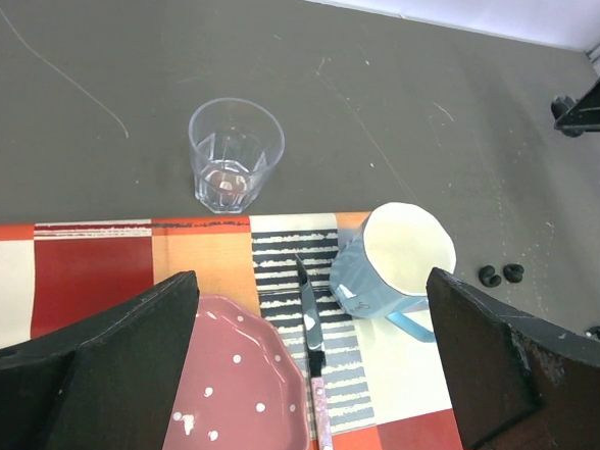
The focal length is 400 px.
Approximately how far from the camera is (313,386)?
351 millimetres

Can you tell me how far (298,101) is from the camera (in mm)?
511

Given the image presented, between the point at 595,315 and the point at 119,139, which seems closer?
the point at 119,139

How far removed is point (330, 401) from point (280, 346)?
0.070 m

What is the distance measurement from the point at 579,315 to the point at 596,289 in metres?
0.061

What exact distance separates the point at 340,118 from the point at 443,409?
357 millimetres

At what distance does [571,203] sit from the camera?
582 millimetres

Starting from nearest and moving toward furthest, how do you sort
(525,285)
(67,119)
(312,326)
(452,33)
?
(312,326), (67,119), (525,285), (452,33)

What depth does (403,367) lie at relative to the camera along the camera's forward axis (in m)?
0.388

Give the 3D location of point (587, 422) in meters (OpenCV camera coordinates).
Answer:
(0.045, 0.031, 0.061)

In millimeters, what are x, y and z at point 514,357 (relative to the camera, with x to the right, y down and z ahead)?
(46, 28, 83)

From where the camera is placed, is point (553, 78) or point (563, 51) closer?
point (553, 78)

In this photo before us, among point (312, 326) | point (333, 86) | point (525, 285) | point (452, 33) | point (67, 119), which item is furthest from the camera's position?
point (452, 33)

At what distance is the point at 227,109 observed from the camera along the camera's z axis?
36.5cm

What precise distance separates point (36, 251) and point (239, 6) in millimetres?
421

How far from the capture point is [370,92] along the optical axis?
1.836 ft

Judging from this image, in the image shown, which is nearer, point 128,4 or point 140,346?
point 140,346

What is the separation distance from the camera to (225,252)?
38.3cm

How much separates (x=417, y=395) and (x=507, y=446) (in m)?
0.323

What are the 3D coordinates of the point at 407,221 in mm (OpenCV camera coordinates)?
(89, -2, 329)

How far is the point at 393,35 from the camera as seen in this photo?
2.098ft

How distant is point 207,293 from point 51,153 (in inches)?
8.02

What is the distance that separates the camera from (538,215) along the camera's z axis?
54.8cm
